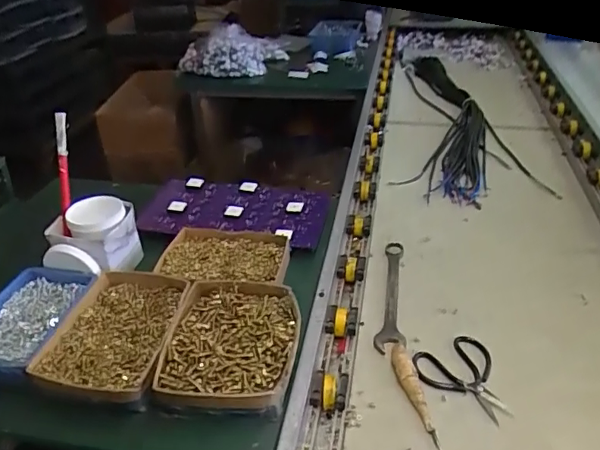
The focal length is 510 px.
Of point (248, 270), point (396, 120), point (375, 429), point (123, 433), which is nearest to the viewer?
point (123, 433)

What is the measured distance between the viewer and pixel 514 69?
7.723 feet

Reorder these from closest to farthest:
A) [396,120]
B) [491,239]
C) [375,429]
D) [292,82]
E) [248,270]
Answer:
1. [375,429]
2. [248,270]
3. [491,239]
4. [396,120]
5. [292,82]

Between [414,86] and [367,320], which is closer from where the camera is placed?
[367,320]

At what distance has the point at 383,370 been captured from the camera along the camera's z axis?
842mm

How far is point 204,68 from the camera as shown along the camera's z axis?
1.969 metres

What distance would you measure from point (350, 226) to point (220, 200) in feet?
0.935

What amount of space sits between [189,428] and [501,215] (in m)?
0.922

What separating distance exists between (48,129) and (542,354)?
2.523 metres

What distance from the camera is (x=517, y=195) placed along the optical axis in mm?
1350

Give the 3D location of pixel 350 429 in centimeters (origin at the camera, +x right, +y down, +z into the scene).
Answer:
(7.3, 29.6, 74.0)

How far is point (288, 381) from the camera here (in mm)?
676

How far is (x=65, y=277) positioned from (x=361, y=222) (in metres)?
0.596

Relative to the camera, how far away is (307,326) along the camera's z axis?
0.822 meters

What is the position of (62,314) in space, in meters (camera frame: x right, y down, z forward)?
(-0.373, 0.140, 0.803)

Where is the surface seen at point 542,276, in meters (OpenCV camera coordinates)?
(0.488, 0.104, 1.028)

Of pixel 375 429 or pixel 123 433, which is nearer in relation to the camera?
pixel 123 433

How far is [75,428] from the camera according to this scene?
26.07 inches

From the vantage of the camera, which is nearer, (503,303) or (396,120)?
(503,303)

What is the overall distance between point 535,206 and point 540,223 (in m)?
0.084

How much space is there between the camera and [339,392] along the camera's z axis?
0.730 meters

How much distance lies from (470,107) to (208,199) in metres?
1.156

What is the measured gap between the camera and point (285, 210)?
1066mm
